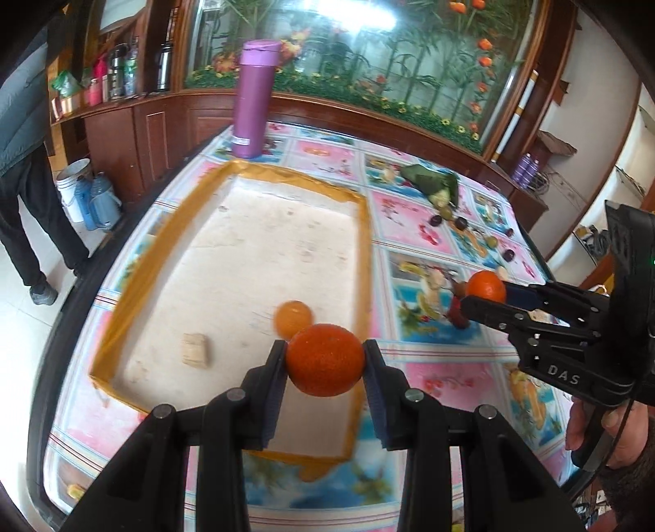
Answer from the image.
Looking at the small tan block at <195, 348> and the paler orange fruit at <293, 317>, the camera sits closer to the small tan block.
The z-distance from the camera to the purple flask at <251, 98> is 316 mm.
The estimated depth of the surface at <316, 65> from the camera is 910 mm.
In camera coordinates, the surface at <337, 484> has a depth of 138 mm.
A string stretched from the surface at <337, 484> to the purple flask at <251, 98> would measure 495 mm.
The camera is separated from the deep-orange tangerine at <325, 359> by 99 mm.
